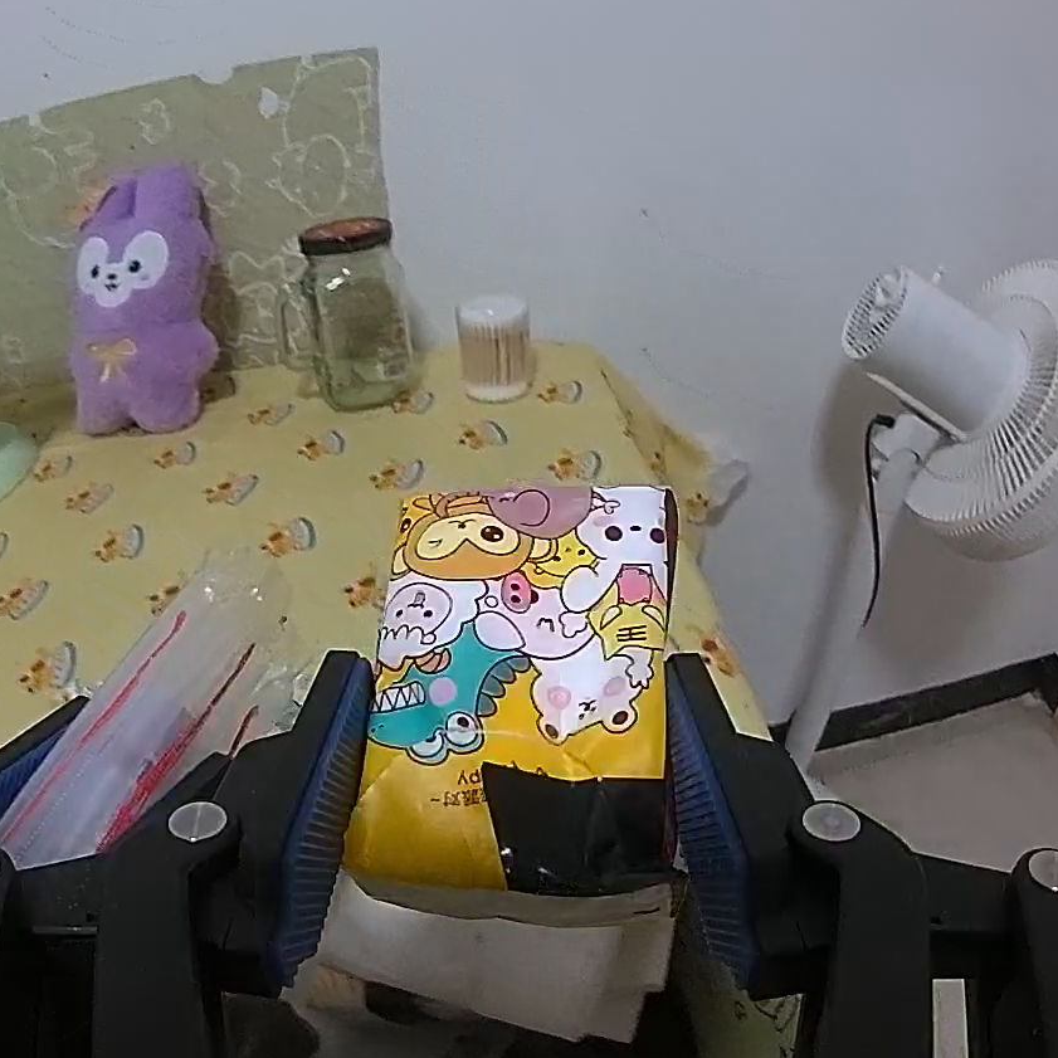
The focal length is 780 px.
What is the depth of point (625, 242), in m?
0.683
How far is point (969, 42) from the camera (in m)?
0.593
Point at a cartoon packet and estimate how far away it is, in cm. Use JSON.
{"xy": [515, 734], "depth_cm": 10.6}
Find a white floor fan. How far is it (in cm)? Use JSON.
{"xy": [1018, 388], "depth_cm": 56.2}
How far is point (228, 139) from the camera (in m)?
0.596
